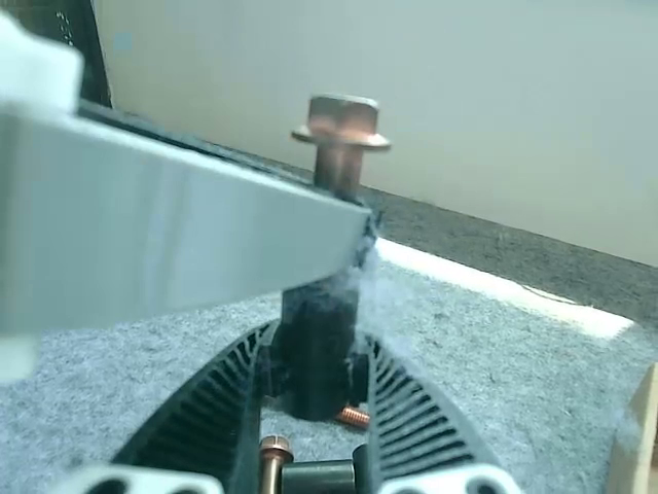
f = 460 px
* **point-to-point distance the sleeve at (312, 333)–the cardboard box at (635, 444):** 0.167 metres.
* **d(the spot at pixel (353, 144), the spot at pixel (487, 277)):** 0.319 metres.
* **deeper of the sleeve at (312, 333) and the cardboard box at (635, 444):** The cardboard box.
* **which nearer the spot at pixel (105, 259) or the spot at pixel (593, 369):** The spot at pixel (105, 259).
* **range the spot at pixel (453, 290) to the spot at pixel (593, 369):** 0.110 metres.
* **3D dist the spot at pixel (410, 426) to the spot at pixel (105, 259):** 0.063 metres.
